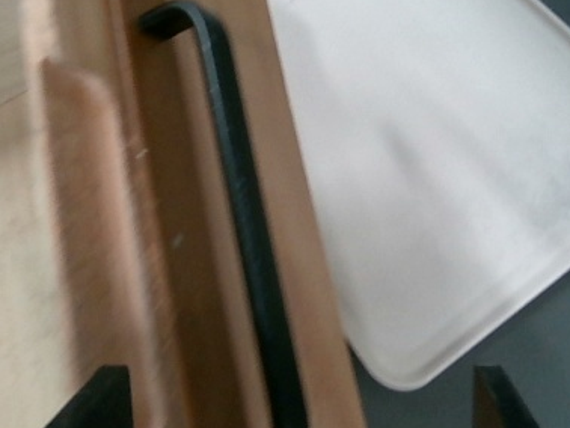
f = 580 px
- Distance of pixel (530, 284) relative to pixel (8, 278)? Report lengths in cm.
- 32.3 cm
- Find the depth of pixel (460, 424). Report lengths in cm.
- 41.6 cm
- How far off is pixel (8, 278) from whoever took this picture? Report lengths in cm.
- 34.1 cm
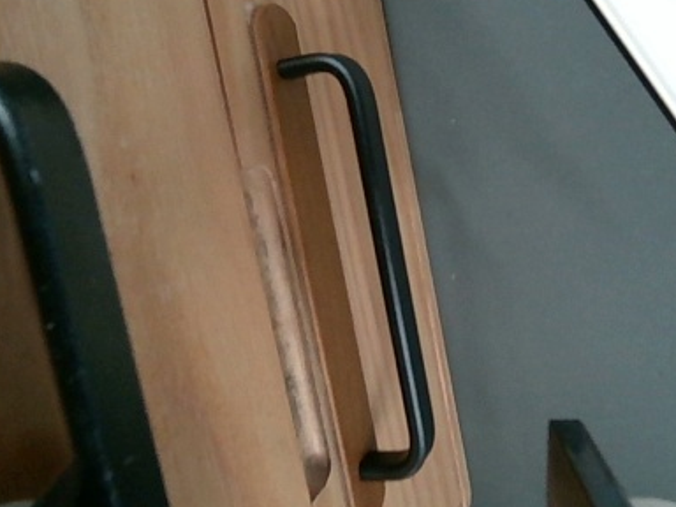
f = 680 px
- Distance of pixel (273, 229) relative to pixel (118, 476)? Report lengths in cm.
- 13.0 cm
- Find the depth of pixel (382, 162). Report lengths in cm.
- 25.3 cm
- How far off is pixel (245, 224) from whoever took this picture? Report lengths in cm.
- 22.5 cm
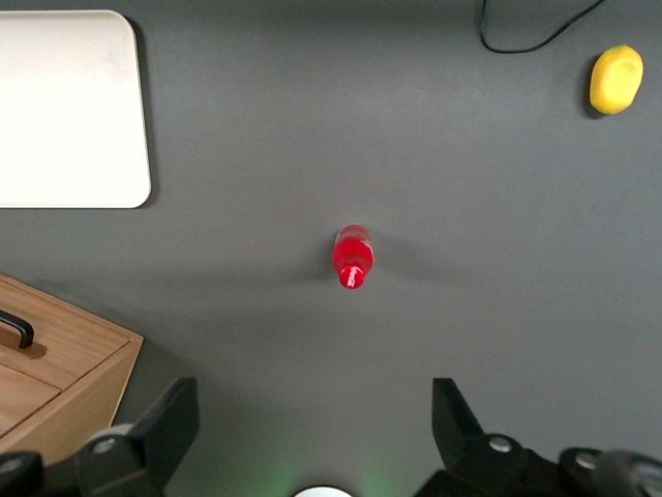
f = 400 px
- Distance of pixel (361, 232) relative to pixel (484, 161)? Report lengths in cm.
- 20.7 cm
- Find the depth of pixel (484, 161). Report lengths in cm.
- 57.3 cm
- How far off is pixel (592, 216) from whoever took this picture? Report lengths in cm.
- 58.5 cm
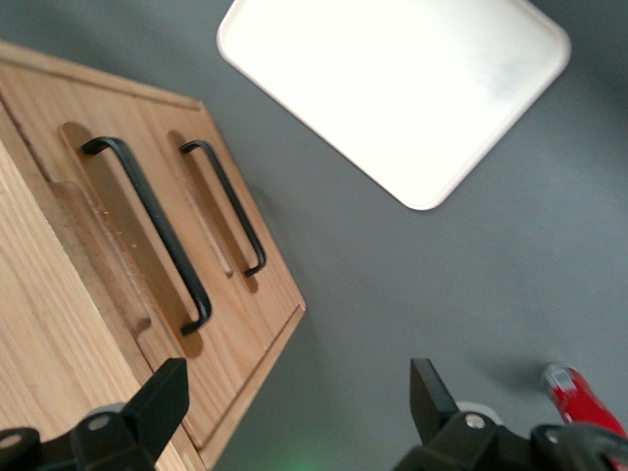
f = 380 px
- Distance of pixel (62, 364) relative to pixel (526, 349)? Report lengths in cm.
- 55.0 cm
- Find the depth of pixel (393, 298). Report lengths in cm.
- 55.5 cm
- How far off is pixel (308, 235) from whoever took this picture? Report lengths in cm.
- 56.0 cm
